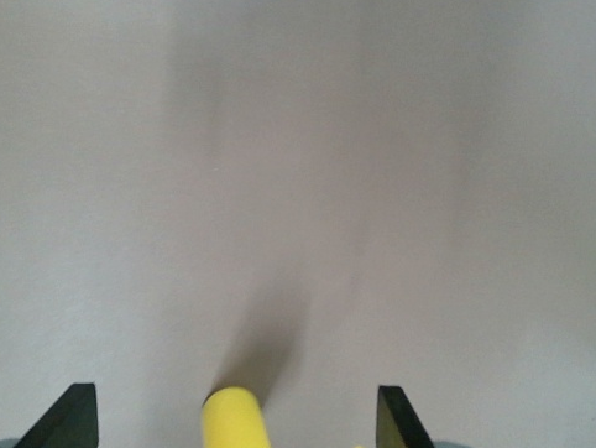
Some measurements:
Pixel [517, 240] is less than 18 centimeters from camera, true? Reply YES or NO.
NO
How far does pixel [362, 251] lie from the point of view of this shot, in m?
0.383 meters
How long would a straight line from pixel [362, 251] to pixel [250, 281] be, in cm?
9.2 centimeters
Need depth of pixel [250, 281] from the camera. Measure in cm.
36.2 centimeters
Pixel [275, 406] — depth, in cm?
38.9 centimeters
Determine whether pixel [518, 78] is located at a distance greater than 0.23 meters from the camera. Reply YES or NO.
YES
